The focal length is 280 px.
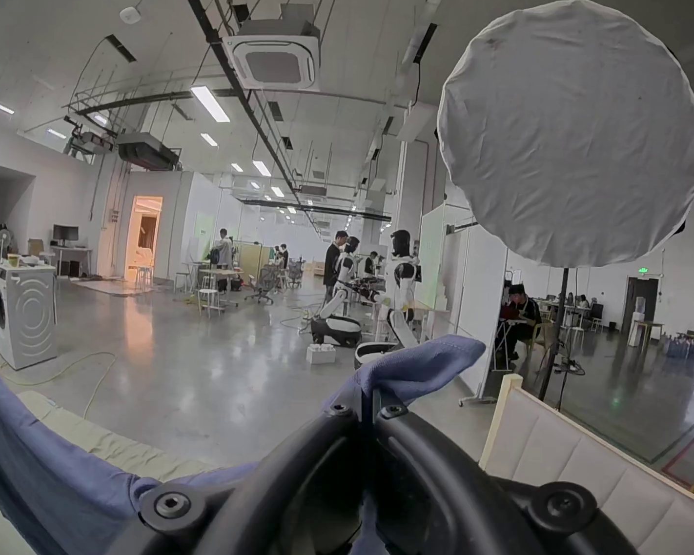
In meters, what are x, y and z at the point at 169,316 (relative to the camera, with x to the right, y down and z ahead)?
(-3.028, 0.665, 4.084)

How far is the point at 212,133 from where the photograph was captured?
20.591 ft

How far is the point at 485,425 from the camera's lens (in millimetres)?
1897

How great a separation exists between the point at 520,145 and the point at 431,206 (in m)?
5.542

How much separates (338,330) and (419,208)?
347.7cm

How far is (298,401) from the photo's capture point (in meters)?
2.214

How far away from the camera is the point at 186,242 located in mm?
6255

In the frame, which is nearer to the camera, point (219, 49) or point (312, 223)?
point (219, 49)

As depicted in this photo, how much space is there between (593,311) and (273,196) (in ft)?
33.433

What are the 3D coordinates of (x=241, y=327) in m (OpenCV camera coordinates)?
(-1.683, 0.794, 4.195)

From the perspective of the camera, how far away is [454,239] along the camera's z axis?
3670mm

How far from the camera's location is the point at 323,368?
9.937 ft

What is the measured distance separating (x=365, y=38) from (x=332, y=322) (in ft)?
15.811

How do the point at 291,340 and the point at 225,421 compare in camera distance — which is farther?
the point at 291,340

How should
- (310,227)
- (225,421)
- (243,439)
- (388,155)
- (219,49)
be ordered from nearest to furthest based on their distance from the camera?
(243,439) → (225,421) → (219,49) → (388,155) → (310,227)

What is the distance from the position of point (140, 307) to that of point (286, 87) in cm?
441.7

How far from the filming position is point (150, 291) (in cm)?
560.1

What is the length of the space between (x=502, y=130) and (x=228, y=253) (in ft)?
20.350

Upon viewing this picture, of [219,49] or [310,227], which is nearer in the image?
[219,49]

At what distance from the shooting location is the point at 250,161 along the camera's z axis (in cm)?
706.8

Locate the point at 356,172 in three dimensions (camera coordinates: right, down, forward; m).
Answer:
(0.241, -2.983, 7.503)

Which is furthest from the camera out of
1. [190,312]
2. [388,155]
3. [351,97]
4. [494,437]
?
[388,155]

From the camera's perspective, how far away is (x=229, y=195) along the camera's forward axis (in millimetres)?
6869
